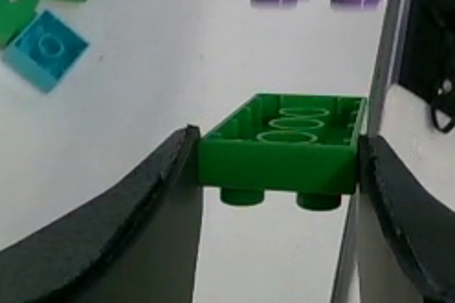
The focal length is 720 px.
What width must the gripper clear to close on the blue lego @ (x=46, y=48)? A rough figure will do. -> My estimate is 3cm.
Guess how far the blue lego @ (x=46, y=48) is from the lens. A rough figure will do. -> It's 40cm away.
